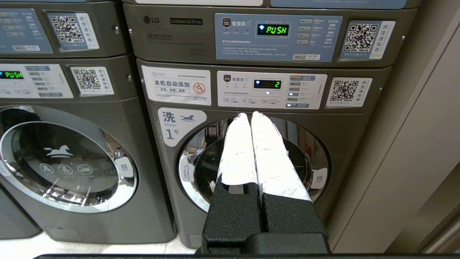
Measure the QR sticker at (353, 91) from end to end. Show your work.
Actual size ≈ 10.5 cm
Edge pixels: (329, 91), (367, 92)
Size in the image = √((367 − 329)² + (92 − 91)²) = 38 px
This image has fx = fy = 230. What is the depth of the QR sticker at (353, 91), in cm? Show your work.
Distance = focal length × actual size / size in the image = 230 × 10.5 / 38 = 63.6 cm
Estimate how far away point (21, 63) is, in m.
0.626
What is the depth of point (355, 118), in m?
0.678
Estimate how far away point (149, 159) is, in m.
0.881
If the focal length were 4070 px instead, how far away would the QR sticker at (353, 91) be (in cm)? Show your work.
Distance = focal length × actual size / size in the image = 4070 × 10.5 / 38 = 1124.6 cm
